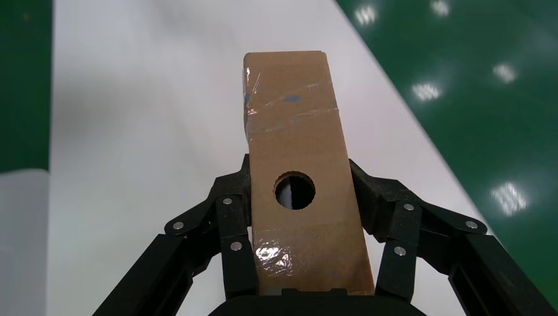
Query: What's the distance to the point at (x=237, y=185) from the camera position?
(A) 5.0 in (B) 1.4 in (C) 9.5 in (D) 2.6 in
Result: A
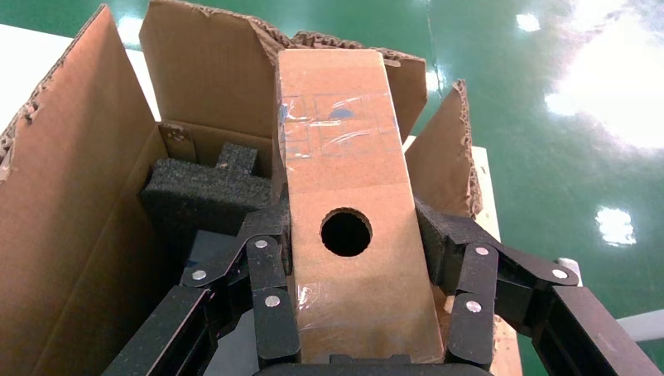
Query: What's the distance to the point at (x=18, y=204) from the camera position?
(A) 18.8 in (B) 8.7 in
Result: B
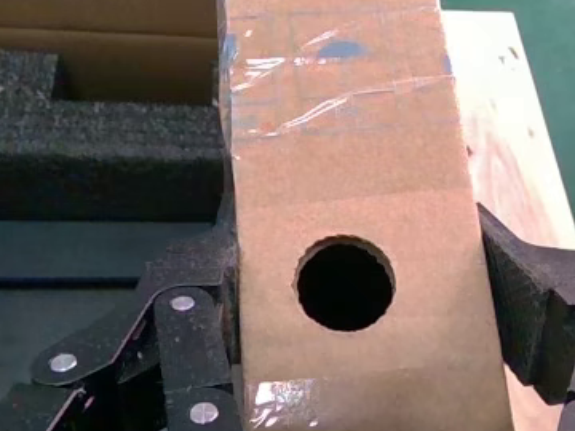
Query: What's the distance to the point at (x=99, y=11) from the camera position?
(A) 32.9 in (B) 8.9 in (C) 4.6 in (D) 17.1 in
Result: D
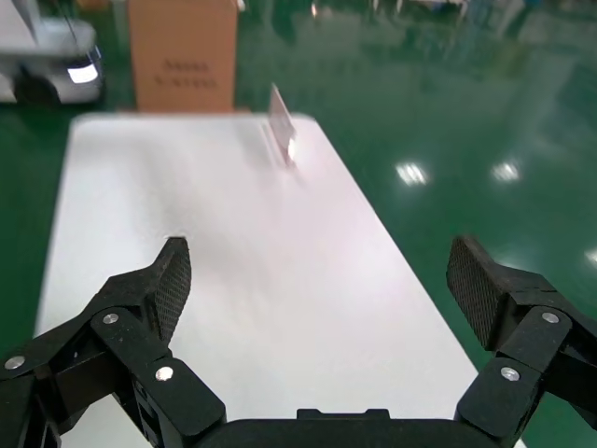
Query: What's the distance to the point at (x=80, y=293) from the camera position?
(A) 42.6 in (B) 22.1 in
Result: B
